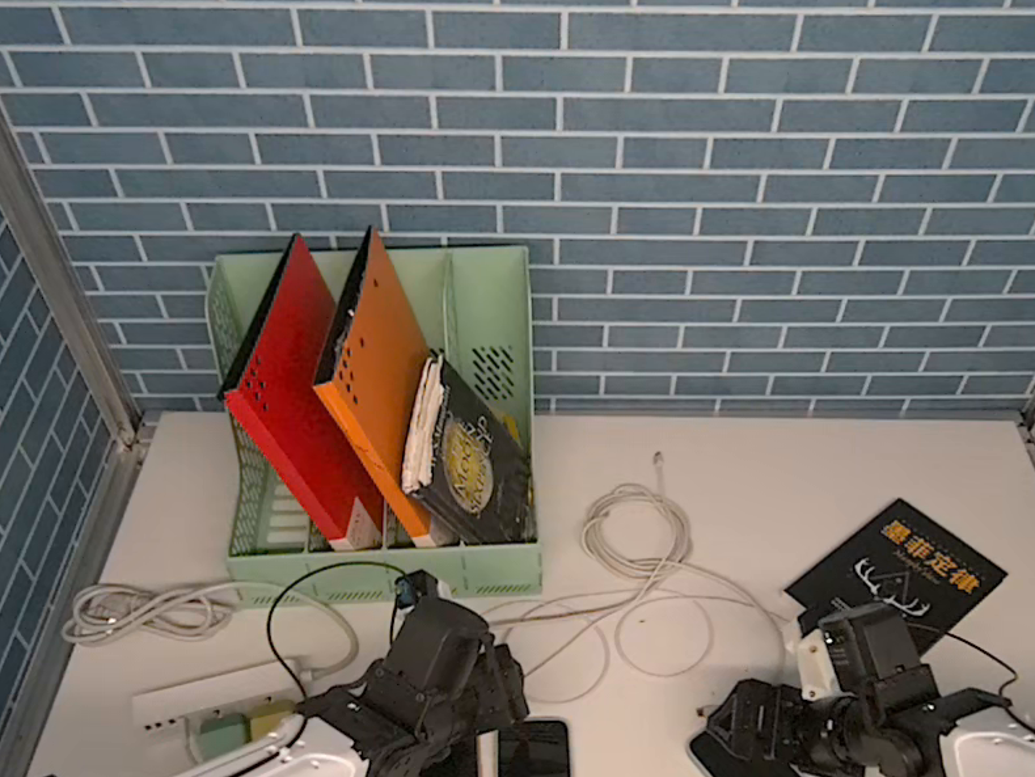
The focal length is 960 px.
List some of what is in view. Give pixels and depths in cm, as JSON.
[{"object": "grey power strip cord", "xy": [189, 606], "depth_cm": 99.3}, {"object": "orange folder", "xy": [375, 346], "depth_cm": 89.7}, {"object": "black book in organizer", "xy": [467, 474], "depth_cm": 99.5}, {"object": "red folder", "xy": [273, 391], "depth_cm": 86.6}]
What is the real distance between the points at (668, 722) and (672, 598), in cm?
15.6
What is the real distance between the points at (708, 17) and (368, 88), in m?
0.328
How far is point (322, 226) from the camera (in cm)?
105.9
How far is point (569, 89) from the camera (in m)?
0.936
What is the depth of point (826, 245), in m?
1.072
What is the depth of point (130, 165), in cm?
99.7
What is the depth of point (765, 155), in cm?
98.9
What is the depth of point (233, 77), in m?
0.927
